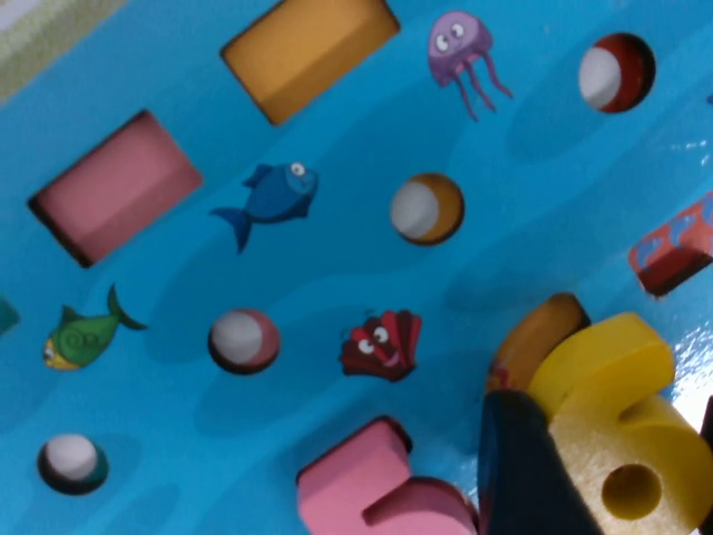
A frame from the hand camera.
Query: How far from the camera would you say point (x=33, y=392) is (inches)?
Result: About 4.0 in
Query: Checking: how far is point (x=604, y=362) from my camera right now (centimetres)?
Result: About 10.0 cm
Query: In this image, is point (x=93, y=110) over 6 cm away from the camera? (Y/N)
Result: Y
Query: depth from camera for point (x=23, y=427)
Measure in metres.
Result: About 0.104 m
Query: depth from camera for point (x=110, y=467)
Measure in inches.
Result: About 4.2 in
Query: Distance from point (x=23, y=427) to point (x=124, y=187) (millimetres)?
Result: About 40 mm
